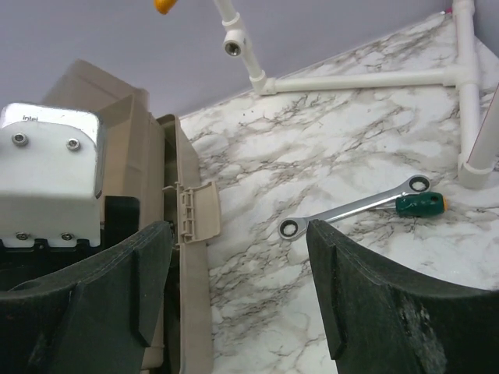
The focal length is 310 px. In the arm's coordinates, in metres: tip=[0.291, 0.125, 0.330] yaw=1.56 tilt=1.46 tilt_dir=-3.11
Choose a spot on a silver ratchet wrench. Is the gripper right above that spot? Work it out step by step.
Silver ratchet wrench: at (291, 227)
Spot straight below the gripper: (334, 327)
Error right in the picture ≈ -0.044 m
Error up in the picture ≈ 0.148 m
Picture right, in the arm's axes = (cos(yaw), sin(yaw)) = (cos(1.56), sin(1.56)) = (0.011, 1.000)
Picture up, in the arm's axes = (-sin(yaw), cos(yaw)) = (-1.000, 0.011)
Move = error right × picture right + error up × picture up = -0.044 × (0.011, 1.000) + 0.148 × (-1.000, 0.011) = (-0.148, -0.042) m
Goal = tip + move = (0.291, 0.125) + (-0.148, -0.042) = (0.143, 0.083) m
Distance to move = √((-0.148)² + (-0.042)²) = 0.154 m
Lined up (within 0.02 m)? 0.154 ≥ 0.02, so no
